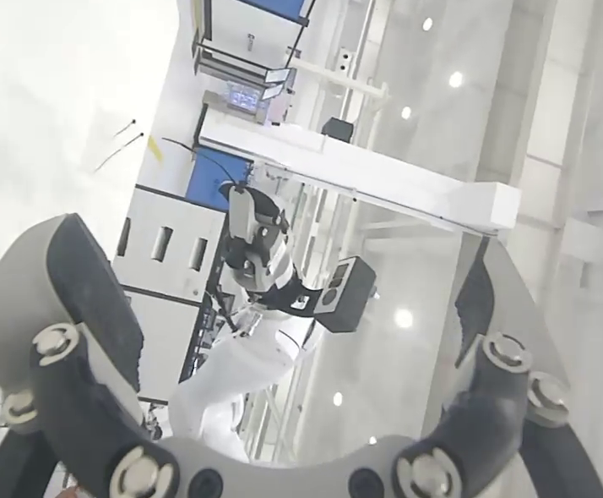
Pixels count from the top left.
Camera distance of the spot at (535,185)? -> ~3.151 metres
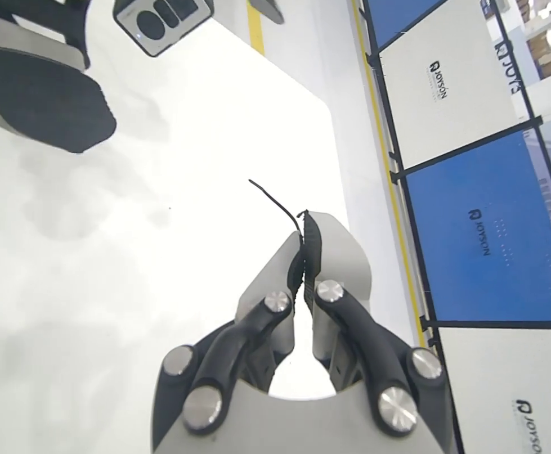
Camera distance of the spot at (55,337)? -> ~0.229 metres
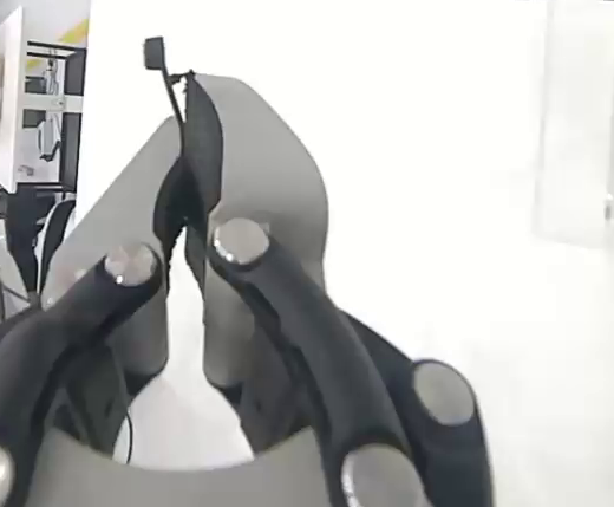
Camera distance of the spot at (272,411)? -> ~0.089 metres
